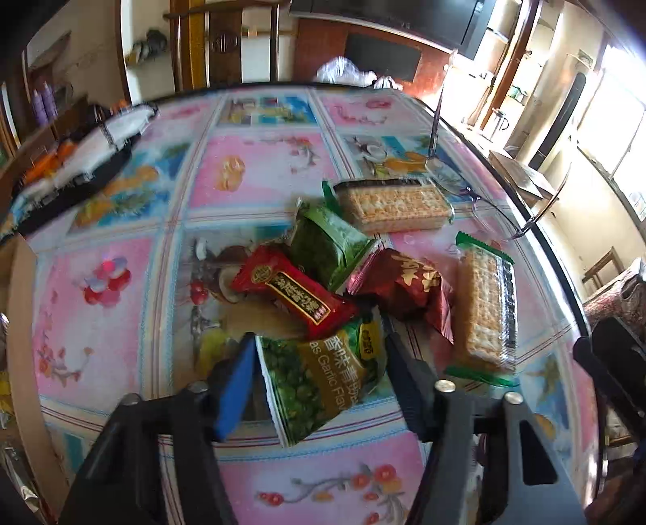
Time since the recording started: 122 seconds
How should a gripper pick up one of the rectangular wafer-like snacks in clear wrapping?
Grip it gently by its long sides so the brittle-looking snack doesn't crumble.
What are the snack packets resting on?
A table with a patterned cover
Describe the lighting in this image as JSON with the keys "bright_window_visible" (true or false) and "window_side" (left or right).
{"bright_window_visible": true, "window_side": "right"}
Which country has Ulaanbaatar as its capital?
Mongolia
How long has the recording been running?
The recording has been running for 122 seconds.
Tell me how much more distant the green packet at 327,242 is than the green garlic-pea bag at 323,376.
32 mm
